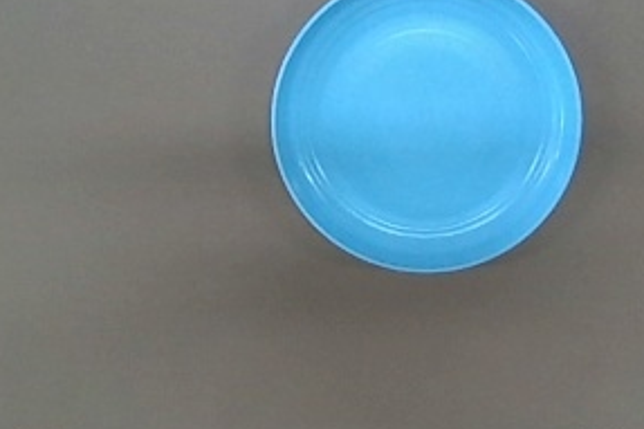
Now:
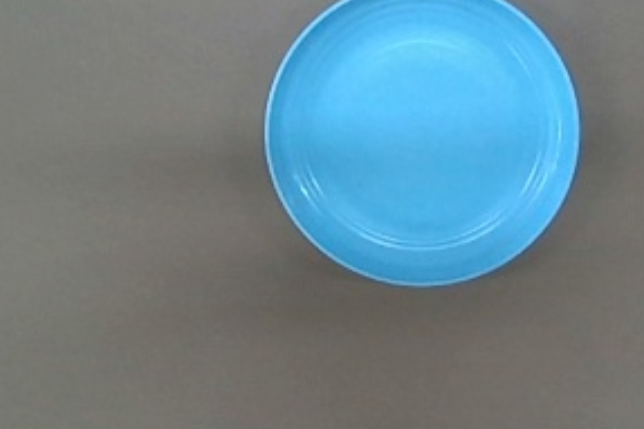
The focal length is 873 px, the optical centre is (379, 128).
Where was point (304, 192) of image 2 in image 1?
[309, 179]
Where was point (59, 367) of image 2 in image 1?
[66, 350]
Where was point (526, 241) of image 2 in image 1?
[528, 228]
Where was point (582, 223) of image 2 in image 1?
[583, 211]
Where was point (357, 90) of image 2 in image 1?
[363, 79]
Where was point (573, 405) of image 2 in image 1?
[573, 391]
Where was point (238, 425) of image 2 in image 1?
[243, 409]
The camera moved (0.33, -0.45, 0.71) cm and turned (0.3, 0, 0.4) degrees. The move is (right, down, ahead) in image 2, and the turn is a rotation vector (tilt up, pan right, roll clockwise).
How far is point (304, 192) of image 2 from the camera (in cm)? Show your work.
In image 1: (309, 179)
Lens distortion: small
With the camera's turn undone = (309, 179) rotated by (-0.3, 0, -0.4) degrees = (309, 184)
Disparity in y = 184 - 192 = -8 px, too small to triangulate
Estimated depth ≈ 55.9 cm
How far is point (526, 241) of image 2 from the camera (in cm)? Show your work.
In image 1: (528, 228)
Lens distortion: small
With the camera's turn undone = (528, 228) rotated by (-0.3, 0, -0.4) degrees = (529, 232)
Disparity in y = 232 - 241 = -9 px, too small to triangulate
Estimated depth ≈ 55.5 cm
